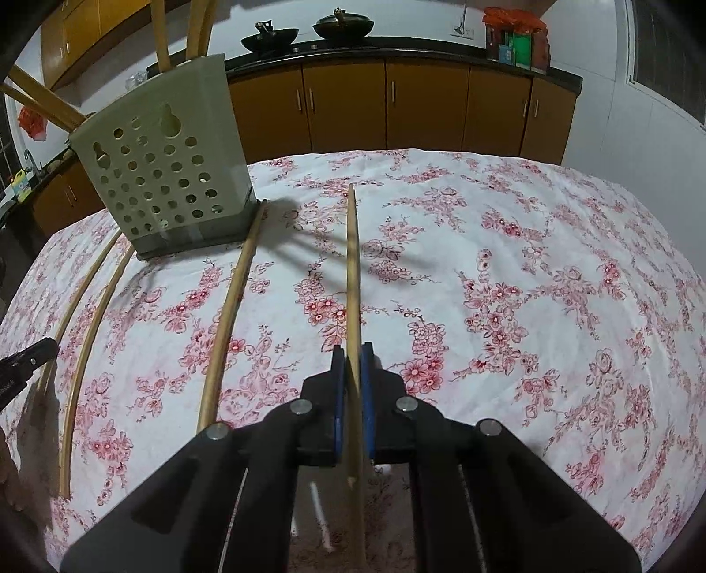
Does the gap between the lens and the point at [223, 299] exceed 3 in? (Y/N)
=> Y.
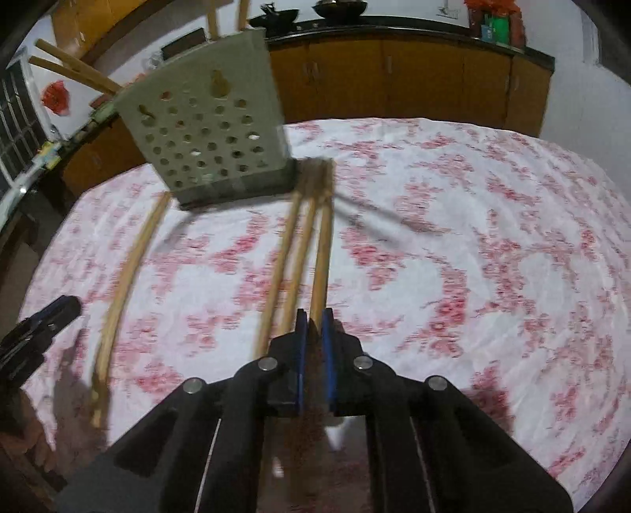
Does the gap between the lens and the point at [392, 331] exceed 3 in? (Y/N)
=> Y.
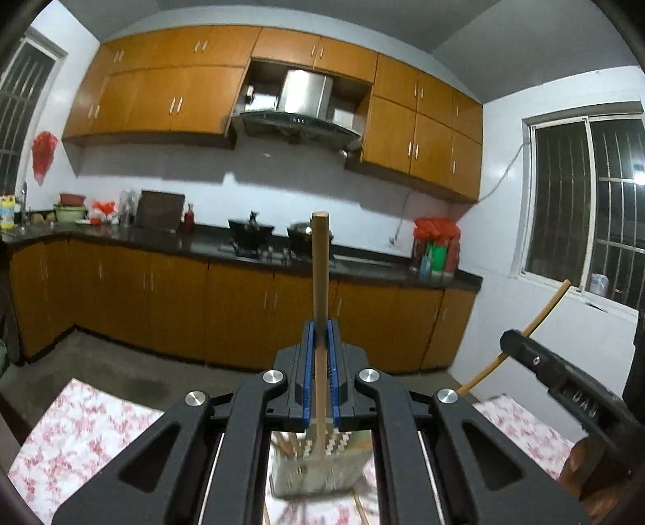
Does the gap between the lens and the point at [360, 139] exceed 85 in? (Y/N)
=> N.
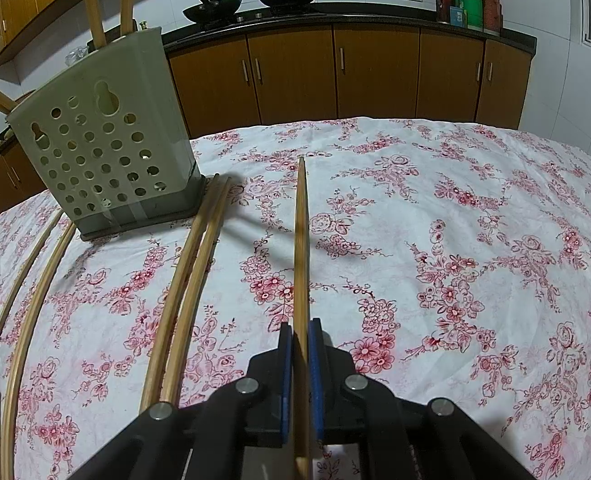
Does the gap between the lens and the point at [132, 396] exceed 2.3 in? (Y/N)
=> Y.
